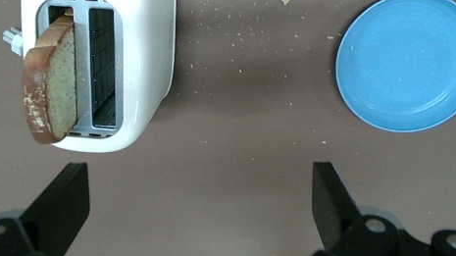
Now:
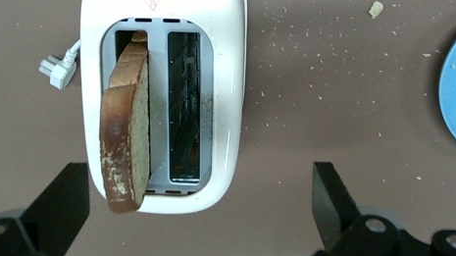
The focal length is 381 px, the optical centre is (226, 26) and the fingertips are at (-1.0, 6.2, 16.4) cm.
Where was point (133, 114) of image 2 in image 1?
[51, 68]
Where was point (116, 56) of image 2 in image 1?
[48, 26]
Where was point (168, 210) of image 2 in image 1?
[88, 149]
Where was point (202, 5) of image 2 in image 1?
out of view
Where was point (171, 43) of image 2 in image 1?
[92, 17]
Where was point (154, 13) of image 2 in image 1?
out of view
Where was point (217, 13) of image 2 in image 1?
out of view
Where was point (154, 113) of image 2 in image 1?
[79, 71]
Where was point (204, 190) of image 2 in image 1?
[117, 134]
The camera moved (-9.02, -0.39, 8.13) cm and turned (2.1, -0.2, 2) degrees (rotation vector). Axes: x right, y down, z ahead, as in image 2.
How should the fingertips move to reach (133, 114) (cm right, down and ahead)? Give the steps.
Match in image 1: (51, 68)
Lens distortion: small
Without the rotation = (51, 68) rotated by (-2.1, 0.2, -2) degrees = (54, 88)
Shift in x = 54 - 133 = -79 px
Pixels from centre = 54 - 226 = -172 px
Depth = (focal length * move right - pixels from centre * move ahead) / shift = (381 * (-9.02) - (-172) * 8.13) / (-79) = (-3436.62 - (-1398.36)) / (-79) = -2038.26 / (-79) = 25.8 cm
Right of the camera = (x - centre x) * depth / focal length = (133 - 226) * 25.8 / 381 = -6.3 cm
Down from the camera = (y - centre y) * depth / focal length = (114 - 26) * 25.8 / 381 = 6.0 cm
Offset = (right, down, depth) - fingertips = (-6.3, 6.0, 25.8) - (-1.0, 6.2, 16.4) = (-5.3, -0.2, 9.4) cm
If I closed now, would that point be between the fingertips? no
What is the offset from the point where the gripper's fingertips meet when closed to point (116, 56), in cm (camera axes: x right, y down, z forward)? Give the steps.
Match in image 1: (48, 26)
Lens distortion: small
Without the rotation = (48, 26) rotated by (-2.1, 0.2, -2) degrees = (50, 46)
Shift in x = 50 - 116 = -66 px
Pixels from centre = 50 - 226 = -176 px
Depth = (focal length * move right - pixels from centre * move ahead) / shift = (381 * (-9.02) - (-176) * 8.13) / (-66) = (-3436.62 - (-1430.88)) / (-66) = -2005.74 / (-66) = 30.4 cm
Right of the camera = (x - centre x) * depth / focal length = (116 - 226) * 30.4 / 381 = -8.8 cm
Down from the camera = (y - centre y) * depth / focal length = (56 - 26) * 30.4 / 381 = 2.4 cm
Offset = (right, down, depth) - fingertips = (-8.8, 2.4, 30.4) - (-1.0, 6.2, 16.4) = (-7.8, -3.8, 14.0) cm
If I closed now, would that point be between the fingertips? no
